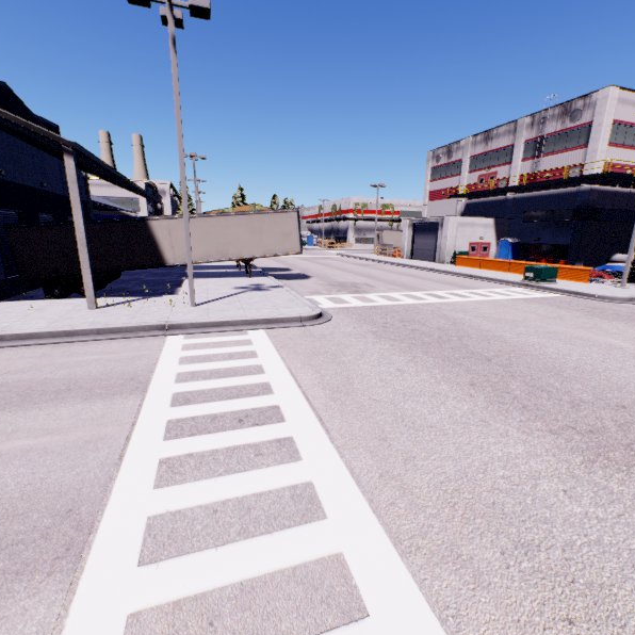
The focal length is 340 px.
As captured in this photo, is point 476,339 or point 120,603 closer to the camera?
point 120,603

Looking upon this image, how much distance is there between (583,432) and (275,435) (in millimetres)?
4999

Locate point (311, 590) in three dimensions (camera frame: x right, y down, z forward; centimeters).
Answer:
(-5, 240, 296)

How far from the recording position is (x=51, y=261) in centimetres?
1852

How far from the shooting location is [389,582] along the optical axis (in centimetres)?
303

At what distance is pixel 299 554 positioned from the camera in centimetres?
330

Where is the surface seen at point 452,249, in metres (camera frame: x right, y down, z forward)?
(14.22, -7.09, 35.64)

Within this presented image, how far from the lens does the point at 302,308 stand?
13181 millimetres

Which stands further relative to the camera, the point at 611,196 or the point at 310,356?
the point at 611,196

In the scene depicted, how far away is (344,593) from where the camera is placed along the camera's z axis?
293 centimetres

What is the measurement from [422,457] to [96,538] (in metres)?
3.96

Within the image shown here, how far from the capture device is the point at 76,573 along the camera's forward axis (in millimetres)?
3118

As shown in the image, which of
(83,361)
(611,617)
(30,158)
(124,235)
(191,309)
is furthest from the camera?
(30,158)

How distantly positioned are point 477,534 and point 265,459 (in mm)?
2701

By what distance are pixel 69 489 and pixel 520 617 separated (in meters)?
4.87

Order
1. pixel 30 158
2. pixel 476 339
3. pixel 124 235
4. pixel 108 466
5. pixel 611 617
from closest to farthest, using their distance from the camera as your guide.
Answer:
pixel 611 617
pixel 108 466
pixel 476 339
pixel 124 235
pixel 30 158

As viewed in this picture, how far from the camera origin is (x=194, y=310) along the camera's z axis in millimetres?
12527

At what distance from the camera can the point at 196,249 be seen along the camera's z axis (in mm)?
20505

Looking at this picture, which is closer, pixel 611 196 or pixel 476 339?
pixel 476 339

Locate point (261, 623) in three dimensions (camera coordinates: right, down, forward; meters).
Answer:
(-0.45, 2.46, 2.71)

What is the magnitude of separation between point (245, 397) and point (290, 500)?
110 inches

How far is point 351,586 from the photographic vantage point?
2998 mm

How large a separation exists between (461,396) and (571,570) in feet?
11.8
